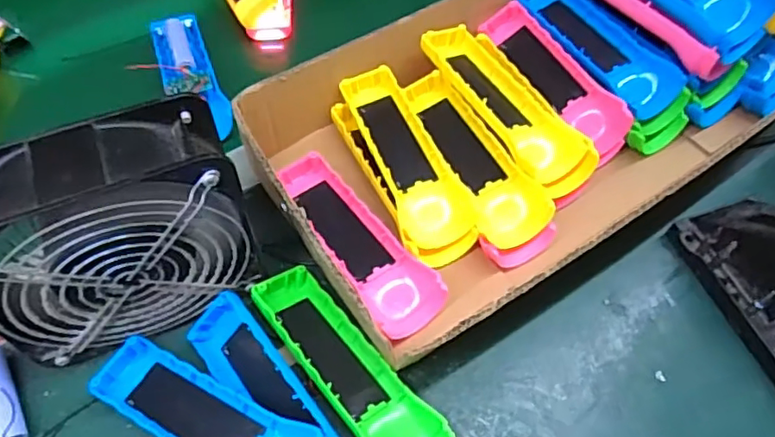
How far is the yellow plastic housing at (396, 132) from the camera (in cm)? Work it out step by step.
Endpoints: (355, 76), (452, 244)
Actual size ≈ 14.0 cm
Apparent size = √((452 - 355)² + (244 - 76)²) = 194 px
Focal length ≈ 590 px
Distance = focal length · actual size / apparent size = 590 · 14.0 / 194 = 42.6 cm
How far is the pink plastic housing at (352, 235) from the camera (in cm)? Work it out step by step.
Endpoints: (306, 154), (426, 325)
Actual size ≈ 14.6 cm
Apparent size = √((426 - 306)² + (325 - 154)²) = 209 px
Distance = focal length · actual size / apparent size = 590 · 14.6 / 209 = 41.2 cm
